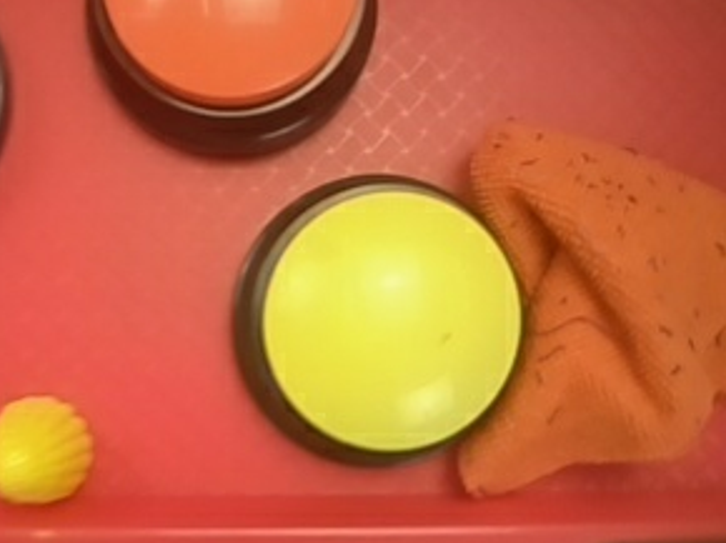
How far away from the viewer does the spot at pixel [311, 336] sit? Reply in plain English.
The range from the camera to the spot at pixel [311, 336] is 222 millimetres.

distance the spot at pixel [311, 336] and the spot at pixel [386, 474]
Reply in plain English.
The 3D distance between the spot at pixel [311, 336] and the spot at pixel [386, 474] comes to 58 millimetres.

How far does the camera sit from the spot at pixel [386, 474]? Reply in plain English.
From the lens, the spot at pixel [386, 474] is about 252 millimetres away.

I need to know if the spot at pixel [321, 263] is closer than 160 millimetres to the camera. Answer yes or no.
no

Taking depth into account, what's the distance between the spot at pixel [103, 376] and the spot at pixel [582, 213]? Reply in plain English.
Measured point to point, the spot at pixel [103, 376] and the spot at pixel [582, 213] are 145 millimetres apart.

Camera-to-spot at pixel [582, 213] range? Reply in plain English.
The range from the camera to the spot at pixel [582, 213] is 235 millimetres.

What's the distance to the spot at pixel [103, 376] from the camera position? Reply in plain English.
The depth at the spot at pixel [103, 376] is 243 millimetres.

